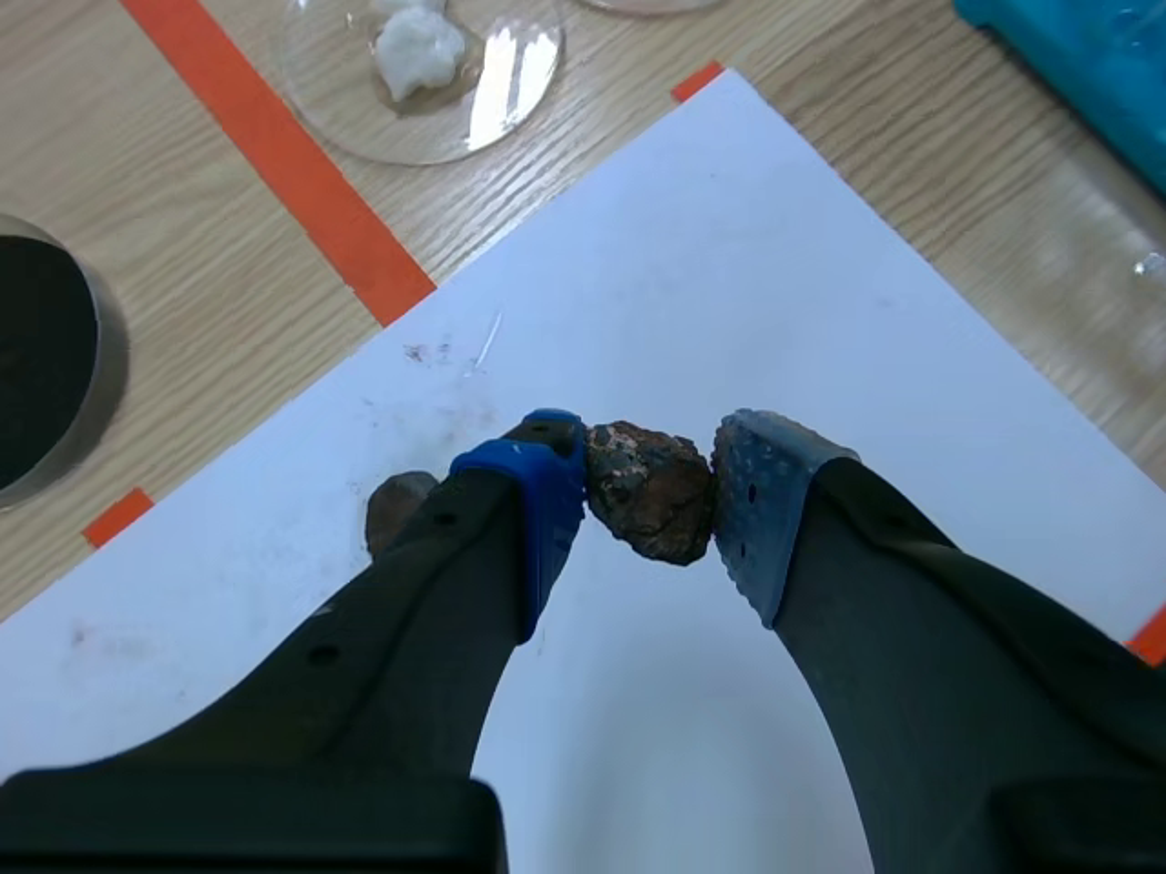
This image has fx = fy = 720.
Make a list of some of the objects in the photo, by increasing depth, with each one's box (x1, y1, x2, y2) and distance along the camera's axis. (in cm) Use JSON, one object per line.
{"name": "black round container", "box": [0, 217, 128, 508], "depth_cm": 20.5}
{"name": "white cotton ball", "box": [373, 5, 466, 100], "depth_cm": 21.2}
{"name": "white paper sheet", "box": [0, 73, 1166, 874], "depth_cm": 21.3}
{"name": "clear petri dish", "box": [281, 0, 563, 166], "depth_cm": 22.8}

